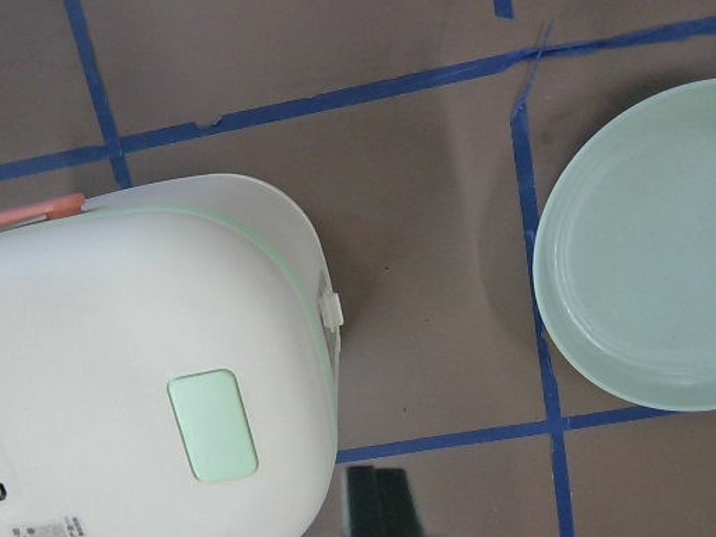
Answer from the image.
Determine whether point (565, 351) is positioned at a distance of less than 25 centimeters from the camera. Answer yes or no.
no

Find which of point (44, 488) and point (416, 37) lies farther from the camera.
point (416, 37)

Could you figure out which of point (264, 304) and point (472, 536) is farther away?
point (472, 536)

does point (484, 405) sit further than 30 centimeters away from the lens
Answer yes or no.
yes

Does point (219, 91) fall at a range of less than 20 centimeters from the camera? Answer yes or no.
no

